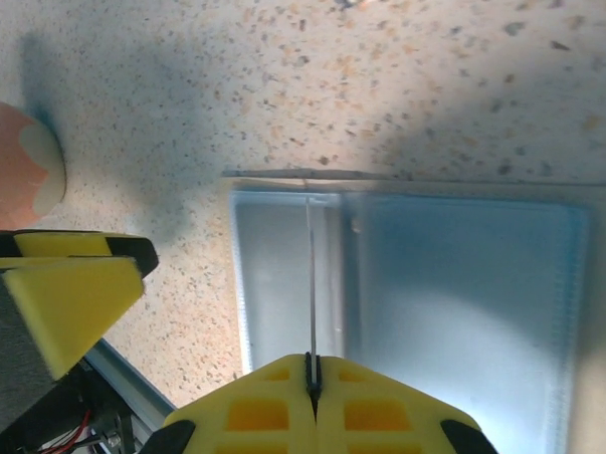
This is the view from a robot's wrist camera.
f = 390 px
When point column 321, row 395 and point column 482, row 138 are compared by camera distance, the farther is point column 482, row 138.
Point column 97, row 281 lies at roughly 12.9cm from the camera.
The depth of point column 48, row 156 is 32.1cm.
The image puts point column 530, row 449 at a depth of 11.3cm.
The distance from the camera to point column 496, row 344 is 11.4cm.
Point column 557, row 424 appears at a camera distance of 10.7cm.
